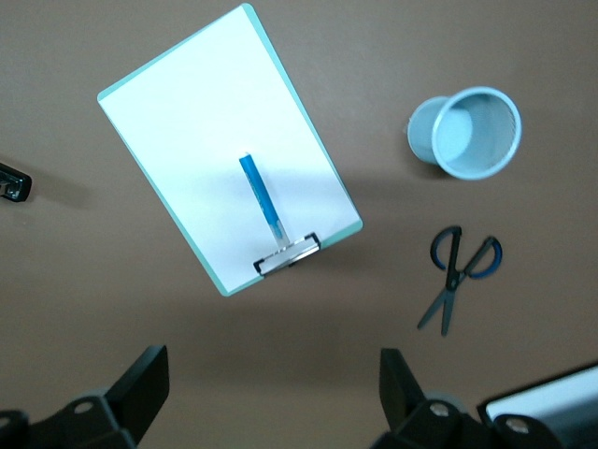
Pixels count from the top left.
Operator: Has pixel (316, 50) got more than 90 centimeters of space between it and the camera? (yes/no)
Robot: no
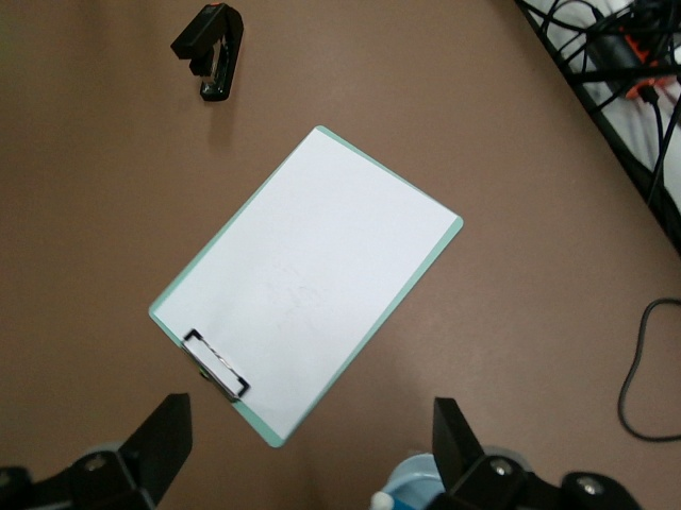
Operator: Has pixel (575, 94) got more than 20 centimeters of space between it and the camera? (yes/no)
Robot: yes
